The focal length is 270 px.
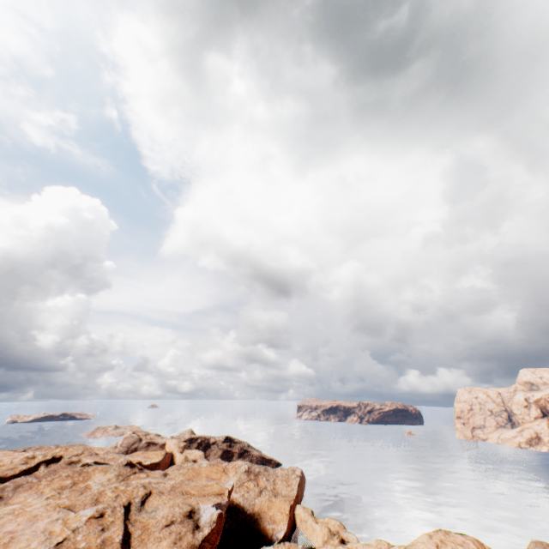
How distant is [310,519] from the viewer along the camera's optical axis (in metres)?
49.2

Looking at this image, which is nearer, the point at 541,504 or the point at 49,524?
the point at 49,524

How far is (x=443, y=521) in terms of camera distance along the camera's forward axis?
59562 mm

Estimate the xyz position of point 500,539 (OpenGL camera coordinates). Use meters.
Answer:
(43.62, -51.23, -52.97)

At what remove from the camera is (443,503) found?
69250 millimetres

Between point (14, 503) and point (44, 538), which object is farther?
point (14, 503)

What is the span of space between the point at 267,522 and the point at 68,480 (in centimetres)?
3591

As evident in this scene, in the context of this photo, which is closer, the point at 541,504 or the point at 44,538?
the point at 44,538

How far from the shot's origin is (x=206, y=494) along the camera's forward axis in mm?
43094

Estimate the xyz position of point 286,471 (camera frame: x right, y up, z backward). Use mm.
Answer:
(3036, -48052, -67000)

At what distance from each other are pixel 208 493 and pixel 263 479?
2568 cm

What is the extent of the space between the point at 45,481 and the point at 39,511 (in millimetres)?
14980

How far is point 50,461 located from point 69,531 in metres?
42.4

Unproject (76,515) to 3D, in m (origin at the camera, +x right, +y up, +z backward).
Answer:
(-23.84, -29.11, -33.09)

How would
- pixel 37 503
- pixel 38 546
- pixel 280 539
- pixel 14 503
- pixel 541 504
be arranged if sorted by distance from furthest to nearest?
pixel 541 504, pixel 280 539, pixel 14 503, pixel 37 503, pixel 38 546

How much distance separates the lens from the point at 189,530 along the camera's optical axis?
105 ft

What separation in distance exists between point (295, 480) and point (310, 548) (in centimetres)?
4285

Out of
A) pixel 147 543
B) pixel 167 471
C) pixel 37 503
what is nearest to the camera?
pixel 147 543

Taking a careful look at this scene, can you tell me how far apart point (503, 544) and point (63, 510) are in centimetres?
7472

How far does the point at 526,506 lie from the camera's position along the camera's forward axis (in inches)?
2689

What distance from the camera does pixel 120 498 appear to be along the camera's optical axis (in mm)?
37094

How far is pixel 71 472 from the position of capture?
166ft

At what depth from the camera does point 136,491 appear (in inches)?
1554
